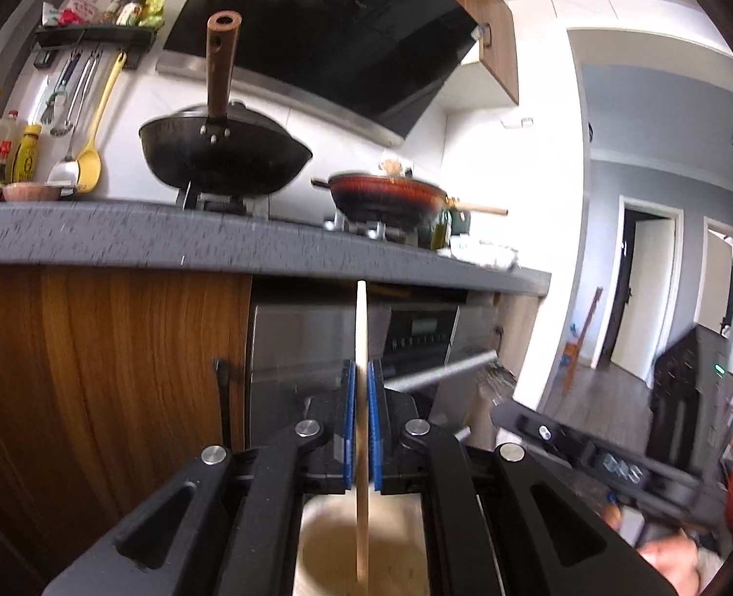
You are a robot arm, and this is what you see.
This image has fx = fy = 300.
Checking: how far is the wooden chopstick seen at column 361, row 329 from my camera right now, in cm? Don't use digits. fourteen centimetres
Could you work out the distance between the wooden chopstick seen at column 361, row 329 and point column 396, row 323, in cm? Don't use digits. thirty centimetres
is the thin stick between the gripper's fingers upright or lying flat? upright
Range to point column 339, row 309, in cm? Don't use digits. thirty-six centimetres
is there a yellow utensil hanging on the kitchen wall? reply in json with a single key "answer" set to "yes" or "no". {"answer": "yes"}
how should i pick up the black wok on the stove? grab it by its wooden handle and keep it level, since the metal could be hot.
